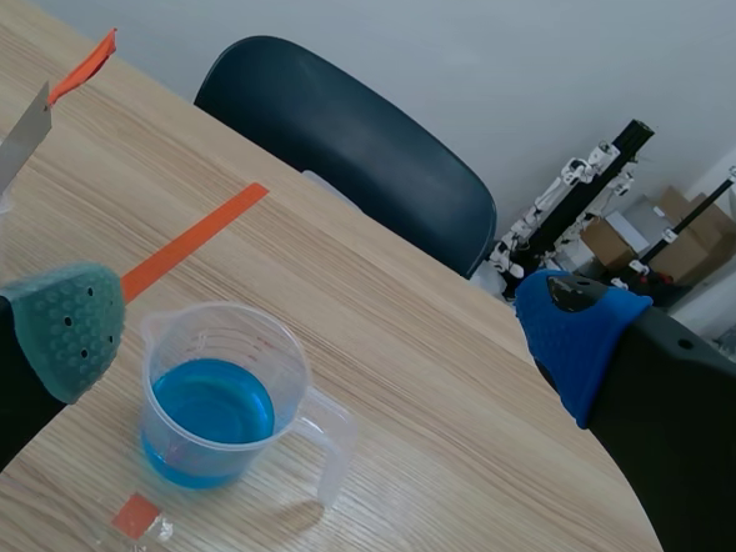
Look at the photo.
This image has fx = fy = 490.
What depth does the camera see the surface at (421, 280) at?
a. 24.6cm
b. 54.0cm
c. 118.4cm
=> b
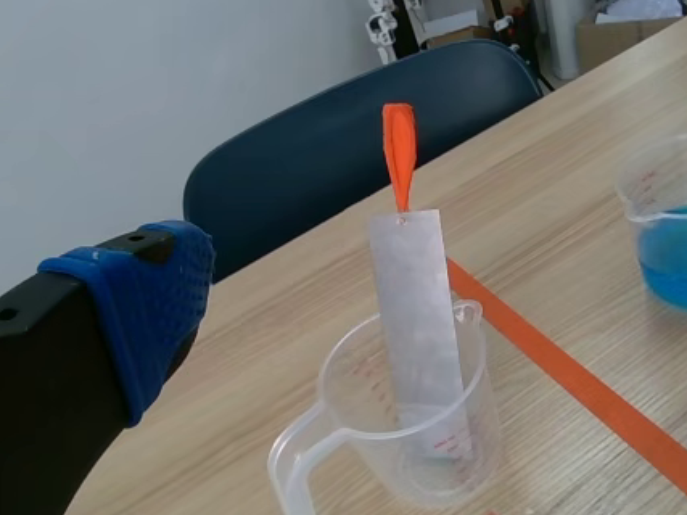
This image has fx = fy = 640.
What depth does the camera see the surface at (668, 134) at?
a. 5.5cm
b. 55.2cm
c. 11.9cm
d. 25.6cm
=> b
